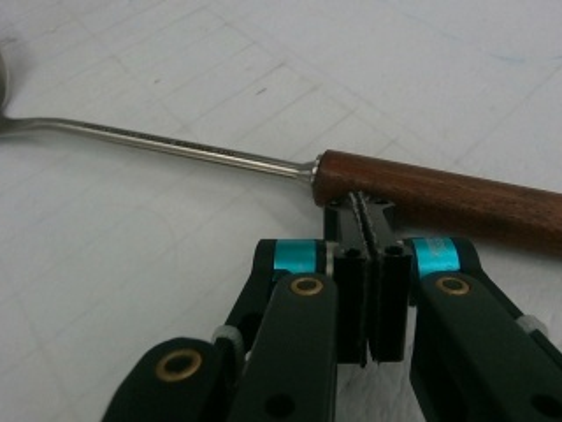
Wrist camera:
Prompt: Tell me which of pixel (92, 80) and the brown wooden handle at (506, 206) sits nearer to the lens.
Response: The brown wooden handle at (506, 206).

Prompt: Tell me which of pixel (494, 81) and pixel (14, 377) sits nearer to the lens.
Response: Pixel (14, 377).

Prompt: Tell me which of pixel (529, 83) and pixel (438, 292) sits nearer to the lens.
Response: Pixel (438, 292).

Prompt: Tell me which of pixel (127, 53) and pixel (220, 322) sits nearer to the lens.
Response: Pixel (220, 322).

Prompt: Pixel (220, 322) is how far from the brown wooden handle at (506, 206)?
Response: 8.3 cm.

